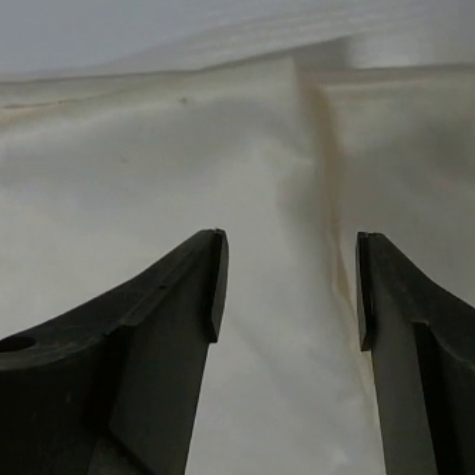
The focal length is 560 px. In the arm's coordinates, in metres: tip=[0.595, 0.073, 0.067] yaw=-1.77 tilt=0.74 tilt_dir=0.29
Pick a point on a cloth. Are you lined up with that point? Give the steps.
Cloth: pixel (101, 179)
Spot straight below the gripper: (343, 204)
Offset right in the picture ≈ -0.101 m
Offset up in the picture ≈ -0.001 m
Picture right, in the arm's axes = (cos(yaw), sin(yaw)) = (cos(-1.77), sin(-1.77)) = (-0.198, -0.980)
Picture up, in the arm's axes = (-sin(yaw), cos(yaw)) = (0.980, -0.198)
Move = offset right * picture right + offset up * picture up = -0.101 * (-0.198, -0.980) + (-0.001) * (0.980, -0.198) = (0.019, 0.099) m
Target = tip + move = (0.595, 0.073) + (0.019, 0.099) = (0.614, 0.172) m
Distance to move = sqrt(0.019^2 + 0.099^2) = 0.101 m
Lined up (within 0.02 m)? 0.101 >= 0.02, so no
